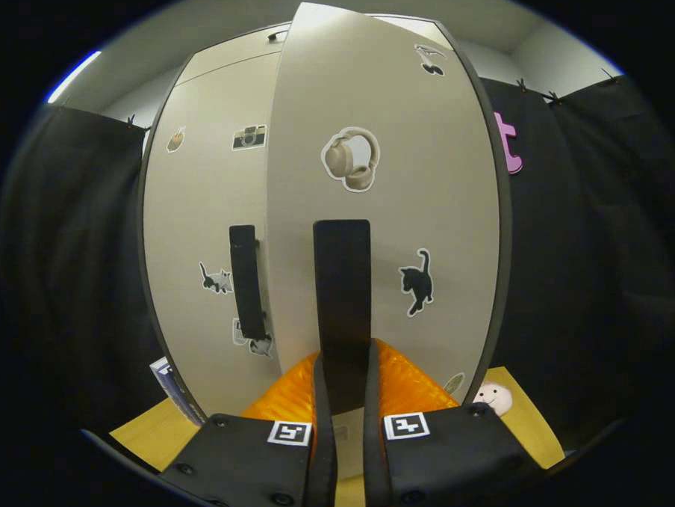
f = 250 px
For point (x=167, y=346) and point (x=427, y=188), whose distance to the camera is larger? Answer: Point (x=167, y=346).
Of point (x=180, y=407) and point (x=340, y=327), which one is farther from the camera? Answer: Point (x=180, y=407).
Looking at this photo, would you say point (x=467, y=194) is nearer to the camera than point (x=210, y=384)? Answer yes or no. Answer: Yes.
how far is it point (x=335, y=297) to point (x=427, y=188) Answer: 9.4 centimeters.
